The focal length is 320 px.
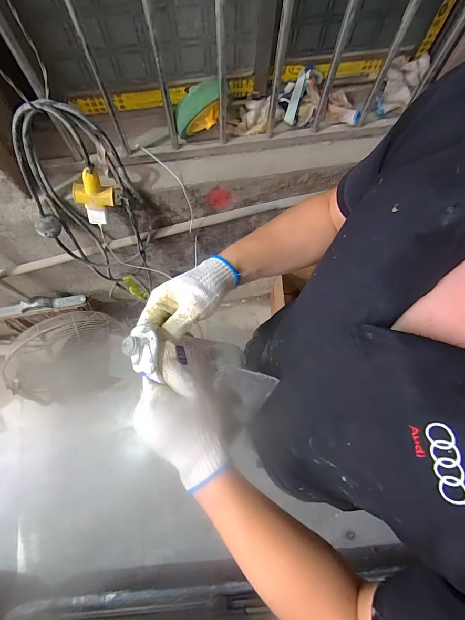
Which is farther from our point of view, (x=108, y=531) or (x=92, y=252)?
(x=108, y=531)

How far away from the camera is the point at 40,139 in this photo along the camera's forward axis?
83.0 cm

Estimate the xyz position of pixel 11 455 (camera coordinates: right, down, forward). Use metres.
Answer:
(-0.979, 0.648, 1.378)

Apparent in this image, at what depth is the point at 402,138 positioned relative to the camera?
0.271 meters

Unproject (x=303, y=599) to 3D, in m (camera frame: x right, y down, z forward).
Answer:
(0.065, 0.268, 0.287)

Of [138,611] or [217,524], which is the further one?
[138,611]

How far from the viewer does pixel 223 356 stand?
17.04 inches

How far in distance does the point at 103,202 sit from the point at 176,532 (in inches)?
52.39

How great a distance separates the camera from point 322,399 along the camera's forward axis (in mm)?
304

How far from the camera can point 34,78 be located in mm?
583

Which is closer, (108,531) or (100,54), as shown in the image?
(100,54)

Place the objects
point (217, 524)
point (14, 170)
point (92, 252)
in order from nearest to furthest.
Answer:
point (217, 524) < point (14, 170) < point (92, 252)

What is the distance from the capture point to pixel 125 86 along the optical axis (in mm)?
759

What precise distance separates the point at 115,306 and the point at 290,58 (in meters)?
1.018

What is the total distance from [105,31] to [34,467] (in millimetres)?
1584

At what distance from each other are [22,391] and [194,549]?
946 mm

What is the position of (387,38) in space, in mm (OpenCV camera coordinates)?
(381, -668, 790)

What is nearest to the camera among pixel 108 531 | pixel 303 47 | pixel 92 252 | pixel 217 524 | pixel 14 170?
pixel 217 524

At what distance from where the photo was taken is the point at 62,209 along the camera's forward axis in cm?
77.6

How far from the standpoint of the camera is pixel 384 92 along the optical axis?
0.831 m

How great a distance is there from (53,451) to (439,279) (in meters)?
1.641

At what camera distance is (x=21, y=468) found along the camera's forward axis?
1375 millimetres

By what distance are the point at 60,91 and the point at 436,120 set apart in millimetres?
826
